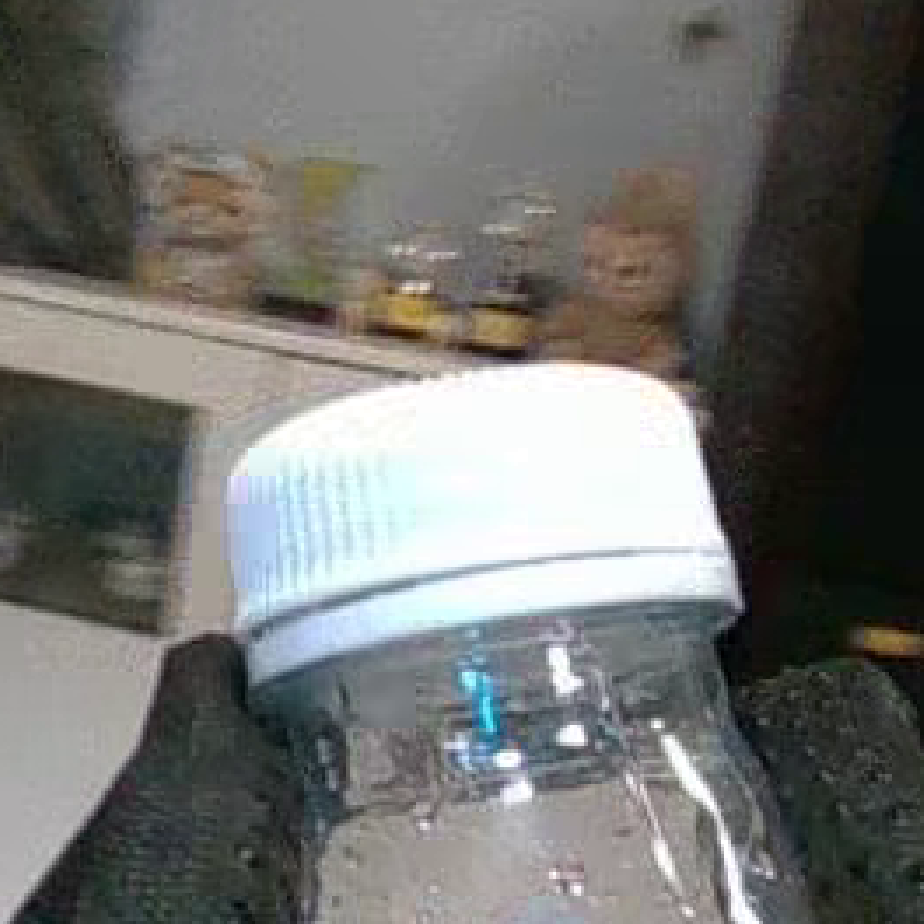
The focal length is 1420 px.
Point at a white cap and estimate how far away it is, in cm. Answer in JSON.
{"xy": [523, 491], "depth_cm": 8.3}
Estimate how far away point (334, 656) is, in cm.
8.5
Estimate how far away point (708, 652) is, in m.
0.093
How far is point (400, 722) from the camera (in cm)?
8.6
